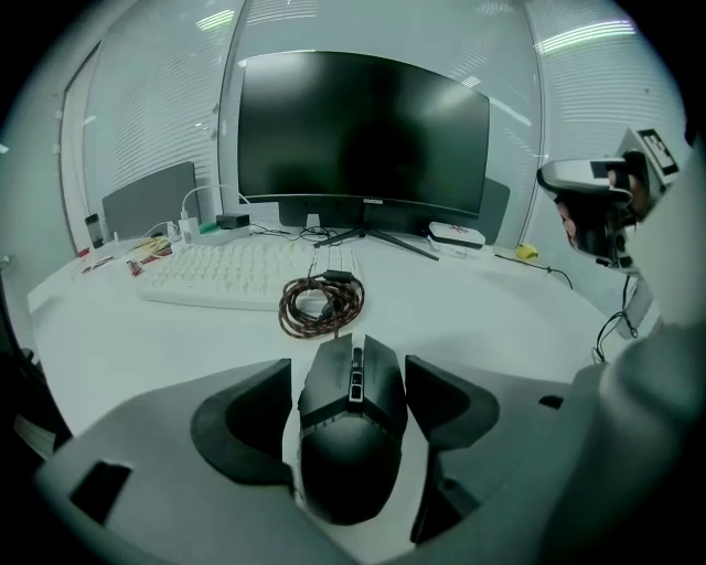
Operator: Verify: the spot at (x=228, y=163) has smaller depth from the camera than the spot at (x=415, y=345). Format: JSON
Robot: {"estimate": false}
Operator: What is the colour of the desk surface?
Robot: The desk surface is white.
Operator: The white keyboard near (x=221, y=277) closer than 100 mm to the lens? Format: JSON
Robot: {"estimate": false}
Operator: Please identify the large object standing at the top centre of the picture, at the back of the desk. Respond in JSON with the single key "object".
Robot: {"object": "computer monitor"}
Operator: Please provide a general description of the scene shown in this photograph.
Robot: The photograph offers a wide-angle view of a desk in a room with glass partitions and blinds, with computer equipment and cables arranged on the desk. Parts of a gripper frame the foreground, and another mechanical device is visible at the right.
